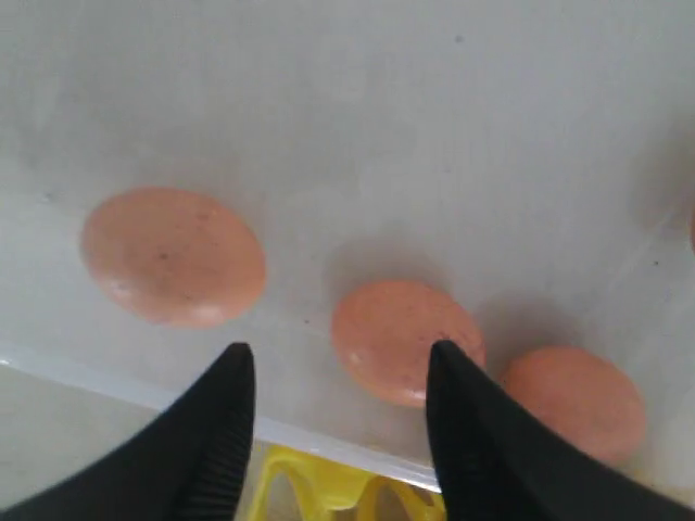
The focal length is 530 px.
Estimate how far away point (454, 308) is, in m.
0.187
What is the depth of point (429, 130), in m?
0.195
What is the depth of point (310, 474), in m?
0.218
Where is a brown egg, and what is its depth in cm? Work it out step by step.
Pixel: (167, 252)
Edges: (163, 323), (184, 191)
Apparent size = √((184 − 163)² + (323 − 191)²) = 134 px
Physical size ≈ 4.3 cm
Distance = focal length × physical size ÷ apparent size = 530 × 4.3 ÷ 134 = 17.0 cm
